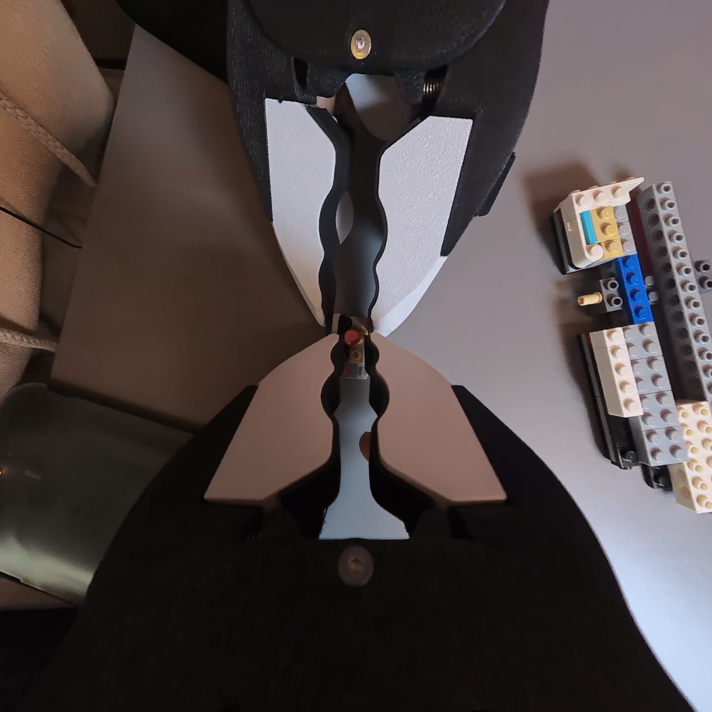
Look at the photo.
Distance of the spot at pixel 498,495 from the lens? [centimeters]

It's roughly 6.4 centimeters from the lens.

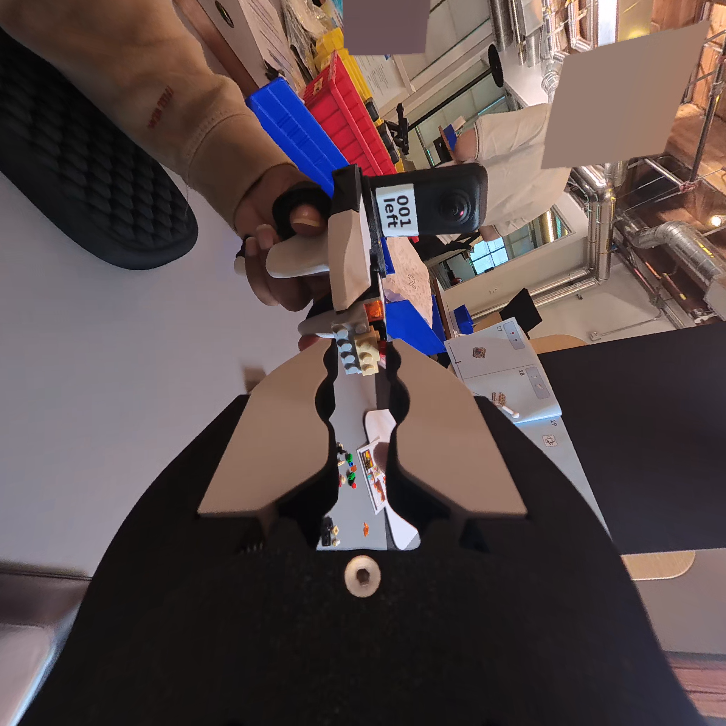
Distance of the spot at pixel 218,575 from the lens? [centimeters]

It's roughly 5.0 centimeters from the lens.

